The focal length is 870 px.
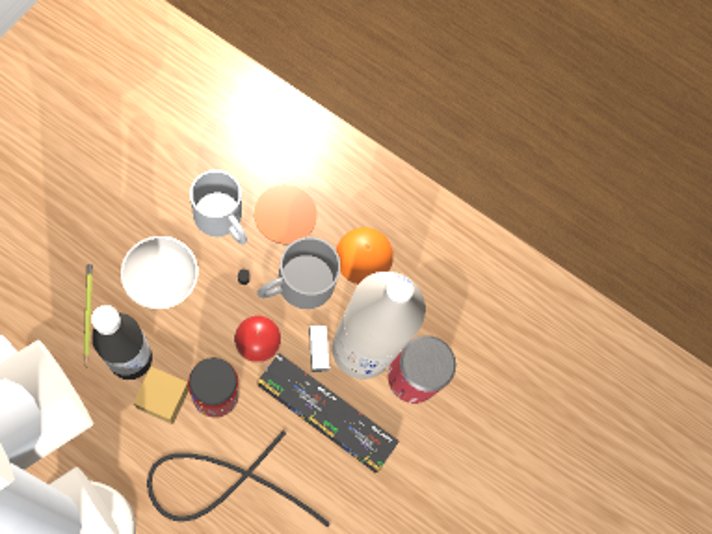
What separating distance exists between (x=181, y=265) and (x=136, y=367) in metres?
0.18

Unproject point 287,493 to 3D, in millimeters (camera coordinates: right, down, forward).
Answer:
(-92, 302, 1157)

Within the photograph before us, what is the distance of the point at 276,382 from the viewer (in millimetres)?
1169

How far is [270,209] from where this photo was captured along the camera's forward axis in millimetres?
1275

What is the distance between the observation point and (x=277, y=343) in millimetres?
1178

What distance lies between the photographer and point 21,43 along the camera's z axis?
4.297 feet

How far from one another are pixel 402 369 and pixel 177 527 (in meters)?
0.36

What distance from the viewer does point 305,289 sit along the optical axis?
124.6 cm

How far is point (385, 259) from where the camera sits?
1.21 metres

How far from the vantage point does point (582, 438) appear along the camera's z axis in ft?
4.05

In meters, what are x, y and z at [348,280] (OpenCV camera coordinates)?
(-0.011, 0.018, 1.226)

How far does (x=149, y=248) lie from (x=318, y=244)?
0.24 metres

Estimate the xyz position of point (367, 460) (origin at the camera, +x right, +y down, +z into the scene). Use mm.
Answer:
(15, 256, 1153)

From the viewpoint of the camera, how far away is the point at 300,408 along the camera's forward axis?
1163 mm

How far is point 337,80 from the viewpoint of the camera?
6.855ft
